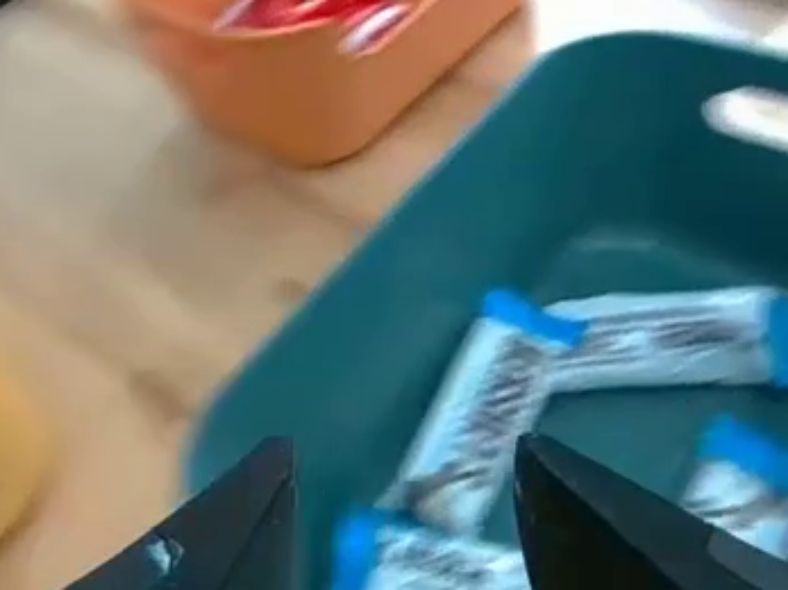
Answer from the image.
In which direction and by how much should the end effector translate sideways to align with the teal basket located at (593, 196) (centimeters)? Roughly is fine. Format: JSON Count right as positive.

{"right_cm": 7}

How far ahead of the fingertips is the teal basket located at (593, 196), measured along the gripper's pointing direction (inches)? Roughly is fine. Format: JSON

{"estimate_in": 7}

